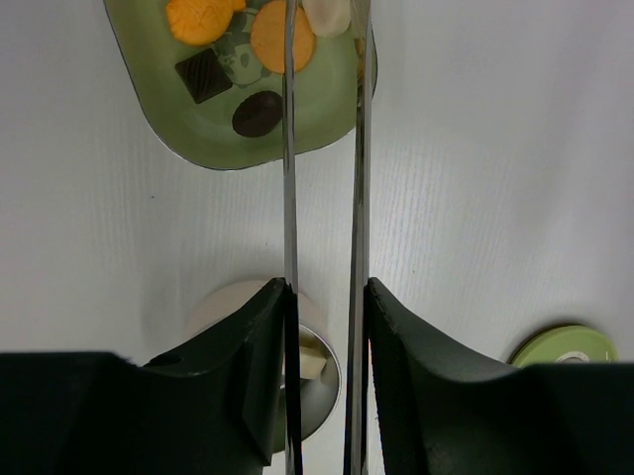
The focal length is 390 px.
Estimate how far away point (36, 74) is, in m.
0.24
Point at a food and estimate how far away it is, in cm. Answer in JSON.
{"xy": [201, 73], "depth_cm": 24.3}
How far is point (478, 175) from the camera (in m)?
0.31
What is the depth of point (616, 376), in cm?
3.2
